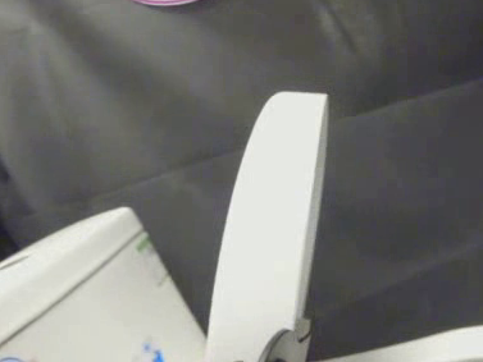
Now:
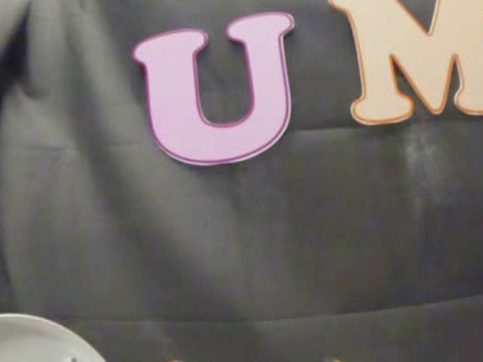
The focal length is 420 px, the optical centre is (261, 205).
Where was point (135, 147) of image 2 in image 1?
[104, 6]
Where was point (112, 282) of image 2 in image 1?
[118, 141]
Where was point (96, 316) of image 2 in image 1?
[113, 186]
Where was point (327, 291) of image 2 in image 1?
[335, 98]
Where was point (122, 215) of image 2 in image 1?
[110, 71]
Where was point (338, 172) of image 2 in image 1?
out of view
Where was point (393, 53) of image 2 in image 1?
out of view
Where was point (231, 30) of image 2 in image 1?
out of view
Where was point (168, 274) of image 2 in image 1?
[176, 116]
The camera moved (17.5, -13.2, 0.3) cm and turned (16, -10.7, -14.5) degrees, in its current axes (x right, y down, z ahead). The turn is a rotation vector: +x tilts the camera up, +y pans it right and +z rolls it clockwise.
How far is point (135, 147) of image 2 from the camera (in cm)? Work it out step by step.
In image 1: (104, 6)
Lens distortion: too large to triangulate
Estimated depth ≈ 74.3 cm
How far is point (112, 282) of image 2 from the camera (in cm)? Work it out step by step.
In image 1: (118, 141)
Lens distortion: too large to triangulate
Estimated depth ≈ 72.3 cm
